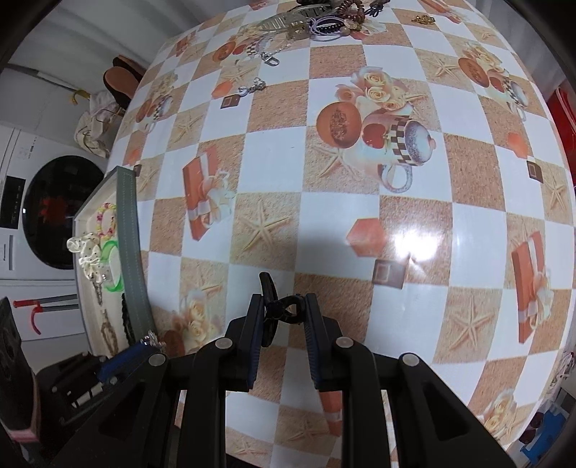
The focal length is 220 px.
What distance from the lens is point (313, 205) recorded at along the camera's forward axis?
0.179 metres

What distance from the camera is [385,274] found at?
15.6cm

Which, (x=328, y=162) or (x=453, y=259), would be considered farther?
(x=328, y=162)

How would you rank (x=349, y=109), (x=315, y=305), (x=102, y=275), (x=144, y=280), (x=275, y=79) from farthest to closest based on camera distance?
(x=102, y=275) → (x=144, y=280) → (x=275, y=79) → (x=349, y=109) → (x=315, y=305)

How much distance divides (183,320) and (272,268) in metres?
0.125

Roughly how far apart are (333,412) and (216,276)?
174 mm

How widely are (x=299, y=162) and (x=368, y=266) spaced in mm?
106

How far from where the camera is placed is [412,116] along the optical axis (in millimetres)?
150

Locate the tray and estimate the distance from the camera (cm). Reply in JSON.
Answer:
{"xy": [128, 223], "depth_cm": 24.3}

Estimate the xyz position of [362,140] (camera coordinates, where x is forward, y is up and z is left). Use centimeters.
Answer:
(16.7, 9.1, -6.9)

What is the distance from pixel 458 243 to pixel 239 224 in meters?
0.192

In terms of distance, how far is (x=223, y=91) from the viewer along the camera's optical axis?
226mm

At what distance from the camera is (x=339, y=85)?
0.176 m

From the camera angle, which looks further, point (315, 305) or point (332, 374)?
point (315, 305)

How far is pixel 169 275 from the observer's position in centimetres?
23.1

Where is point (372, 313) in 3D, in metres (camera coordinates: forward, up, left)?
(0.157, -0.053, -0.071)

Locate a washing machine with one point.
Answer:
(54, 212)

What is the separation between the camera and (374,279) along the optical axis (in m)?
0.159

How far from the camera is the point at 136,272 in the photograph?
0.786 feet
